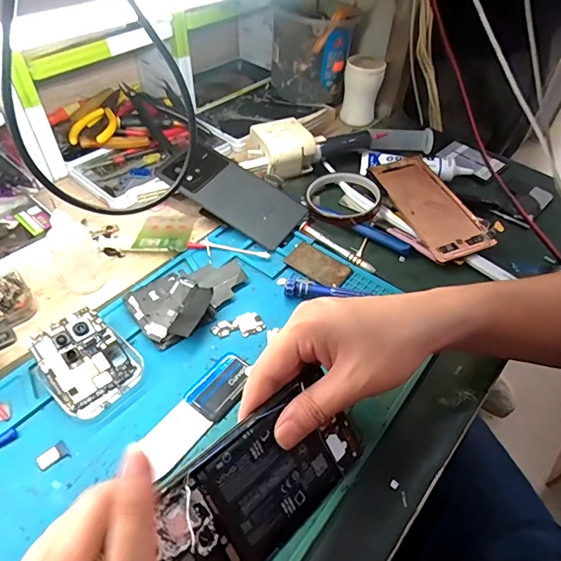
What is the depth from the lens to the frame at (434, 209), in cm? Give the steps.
Opposite edges: (388, 163), (468, 256)
Real size parallel to the image plane ≈ 13.8 cm
Size in pixels = √((468 − 388)² + (256 − 163)²) = 123 px
Focal length ≈ 430 px
Depth = focal length × real size ÷ size in pixels = 430 × 13.8 ÷ 123 = 48.2 cm
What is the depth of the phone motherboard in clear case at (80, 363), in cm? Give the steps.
Opposite edges: (52, 324), (114, 402)
Real size parallel to the image plane ≈ 7.6 cm
Size in pixels = √((114 − 52)² + (402 − 324)²) = 100 px
Depth = focal length × real size ÷ size in pixels = 430 × 7.6 ÷ 100 = 32.7 cm
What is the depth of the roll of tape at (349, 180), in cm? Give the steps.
Opposite edges: (304, 198), (381, 198)
Real size parallel to the image plane ≈ 8.8 cm
Size in pixels = 381 − 304 = 77 px
Depth = focal length × real size ÷ size in pixels = 430 × 8.8 ÷ 77 = 49.1 cm
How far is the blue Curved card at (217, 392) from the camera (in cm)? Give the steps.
Opposite edges: (244, 360), (199, 412)
Real size parallel to the image plane ≈ 5.4 cm
Size in pixels = √((244 − 199)² + (412 − 360)²) = 69 px
Depth = focal length × real size ÷ size in pixels = 430 × 5.4 ÷ 69 = 33.7 cm
